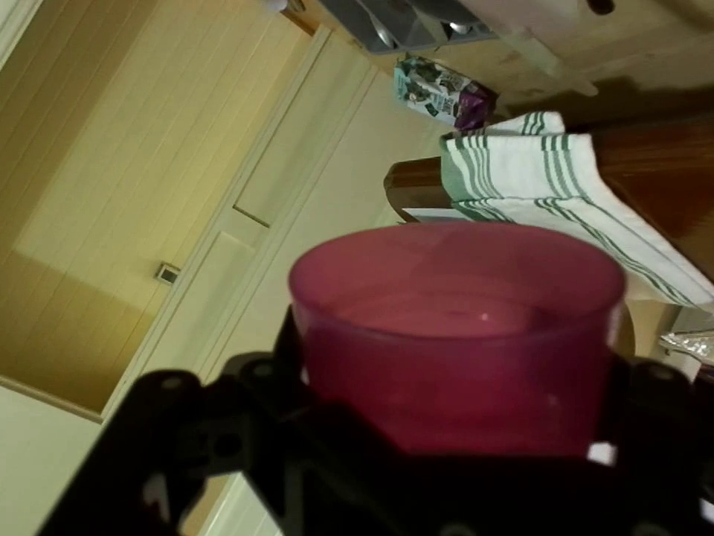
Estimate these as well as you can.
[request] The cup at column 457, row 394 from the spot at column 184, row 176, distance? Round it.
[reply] 2.7 metres
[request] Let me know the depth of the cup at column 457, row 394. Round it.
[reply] 0.1 metres
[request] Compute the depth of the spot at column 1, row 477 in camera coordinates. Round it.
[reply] 1.7 metres
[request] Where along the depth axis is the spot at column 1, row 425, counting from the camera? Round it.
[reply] 1.7 metres
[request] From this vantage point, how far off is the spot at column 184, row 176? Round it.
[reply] 2.7 metres
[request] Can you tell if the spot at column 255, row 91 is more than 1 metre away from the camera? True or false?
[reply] true
